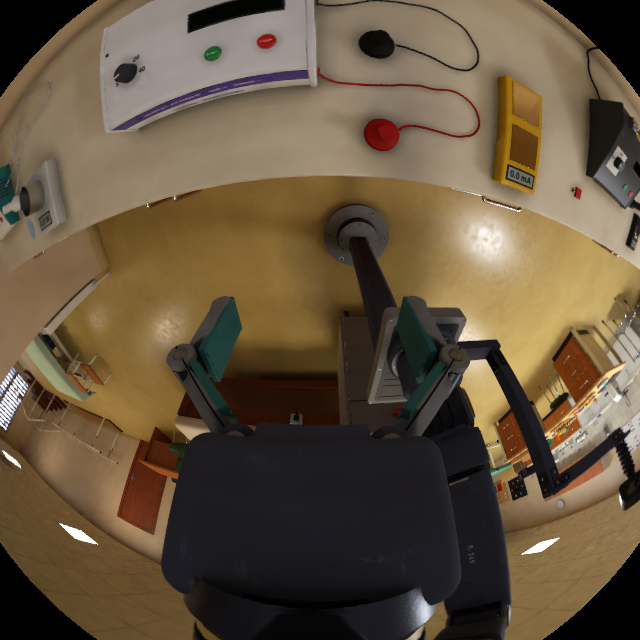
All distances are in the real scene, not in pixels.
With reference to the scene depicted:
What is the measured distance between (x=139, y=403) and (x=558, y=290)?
5437 millimetres

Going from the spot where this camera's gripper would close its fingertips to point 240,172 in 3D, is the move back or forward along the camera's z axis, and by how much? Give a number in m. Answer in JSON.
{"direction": "forward", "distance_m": 0.179}

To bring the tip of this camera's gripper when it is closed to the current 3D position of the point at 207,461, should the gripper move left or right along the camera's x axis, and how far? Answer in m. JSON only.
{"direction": "left", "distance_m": 0.027}

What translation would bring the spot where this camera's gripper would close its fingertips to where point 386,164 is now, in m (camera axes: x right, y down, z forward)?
(0.107, -0.242, 0.170)

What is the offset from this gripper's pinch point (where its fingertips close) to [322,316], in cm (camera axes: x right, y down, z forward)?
(1.8, -1.9, 148.0)

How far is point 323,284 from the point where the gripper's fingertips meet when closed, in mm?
1339

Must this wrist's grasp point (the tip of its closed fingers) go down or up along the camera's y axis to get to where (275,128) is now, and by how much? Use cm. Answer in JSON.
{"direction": "up", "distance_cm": 28.9}

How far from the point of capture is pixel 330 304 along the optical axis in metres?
1.55

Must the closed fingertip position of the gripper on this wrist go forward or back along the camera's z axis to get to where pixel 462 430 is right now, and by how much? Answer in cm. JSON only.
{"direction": "forward", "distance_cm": 11.3}

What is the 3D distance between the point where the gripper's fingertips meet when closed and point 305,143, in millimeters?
308

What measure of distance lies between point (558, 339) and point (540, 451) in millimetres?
2925

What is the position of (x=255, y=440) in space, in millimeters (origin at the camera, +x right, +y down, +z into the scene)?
(-17, 31, 54)

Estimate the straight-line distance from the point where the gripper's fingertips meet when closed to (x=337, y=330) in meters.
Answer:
1.57

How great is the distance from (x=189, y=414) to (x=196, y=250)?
1232 millimetres

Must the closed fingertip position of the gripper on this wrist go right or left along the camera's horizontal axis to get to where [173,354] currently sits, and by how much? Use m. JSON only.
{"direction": "left", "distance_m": 0.065}

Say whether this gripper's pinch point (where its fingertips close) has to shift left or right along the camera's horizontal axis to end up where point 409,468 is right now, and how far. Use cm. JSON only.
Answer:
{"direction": "right", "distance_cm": 2.2}

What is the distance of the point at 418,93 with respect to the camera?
220mm

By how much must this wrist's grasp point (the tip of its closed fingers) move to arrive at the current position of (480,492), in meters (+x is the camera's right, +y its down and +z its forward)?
(0.191, 0.208, 0.041)

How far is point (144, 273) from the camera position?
4.529 ft

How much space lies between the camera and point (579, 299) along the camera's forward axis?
4.629 feet
